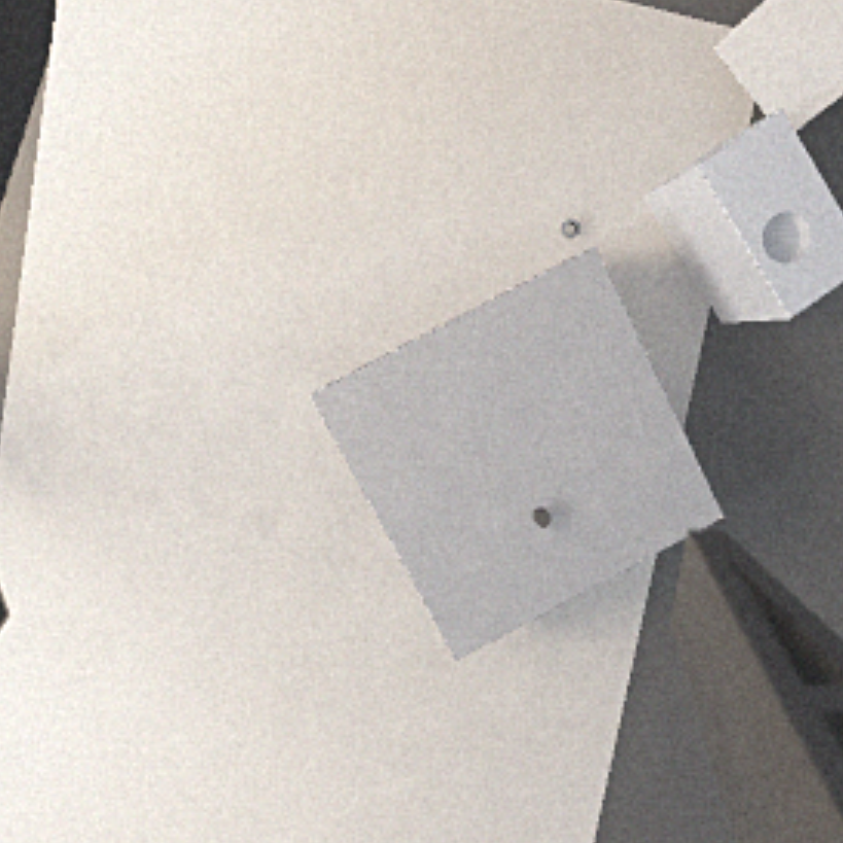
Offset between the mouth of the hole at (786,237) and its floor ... 0.8 cm
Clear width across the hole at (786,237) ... 2.3 cm
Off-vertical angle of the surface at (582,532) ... 90 deg
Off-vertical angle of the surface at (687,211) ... 0 deg
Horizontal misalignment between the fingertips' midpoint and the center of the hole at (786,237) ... 20.2 cm
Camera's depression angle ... 83 deg
